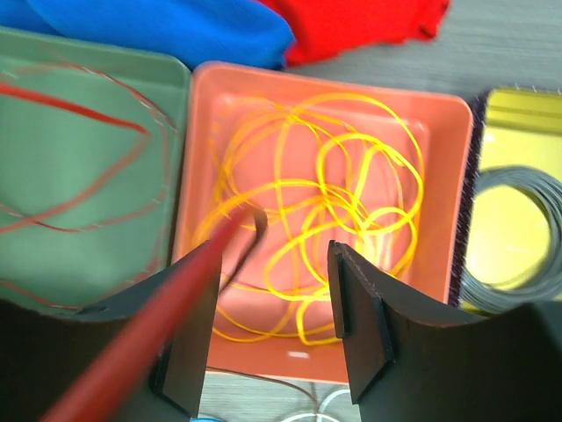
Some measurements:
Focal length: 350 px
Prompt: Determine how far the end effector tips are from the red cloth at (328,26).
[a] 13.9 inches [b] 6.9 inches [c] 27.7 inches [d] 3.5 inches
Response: [b]

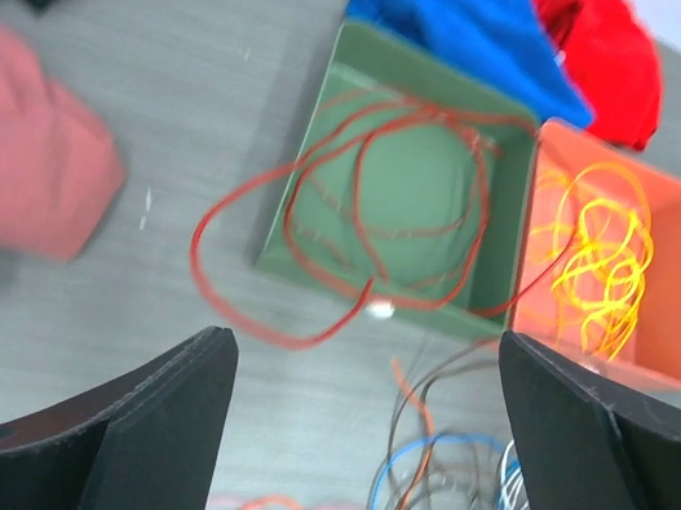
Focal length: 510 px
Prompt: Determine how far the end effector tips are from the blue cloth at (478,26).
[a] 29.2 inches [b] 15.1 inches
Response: [b]

